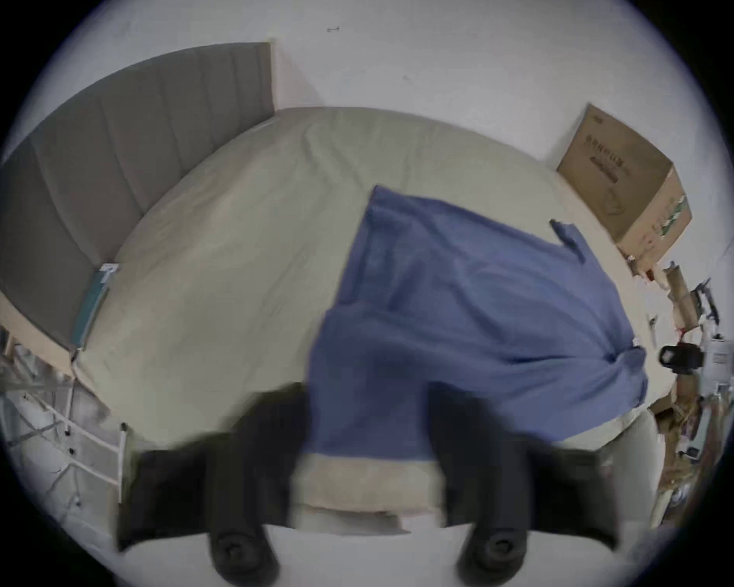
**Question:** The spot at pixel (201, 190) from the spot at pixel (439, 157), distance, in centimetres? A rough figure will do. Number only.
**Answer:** 56

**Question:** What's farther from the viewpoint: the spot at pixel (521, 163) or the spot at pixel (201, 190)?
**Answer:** spot at pixel (521, 163)

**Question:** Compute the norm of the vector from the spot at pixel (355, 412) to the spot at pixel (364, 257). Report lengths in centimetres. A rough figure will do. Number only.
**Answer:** 17

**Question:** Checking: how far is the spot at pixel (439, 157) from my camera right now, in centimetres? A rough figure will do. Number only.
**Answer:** 48

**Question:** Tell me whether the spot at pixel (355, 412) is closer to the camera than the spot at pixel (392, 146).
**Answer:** Yes.

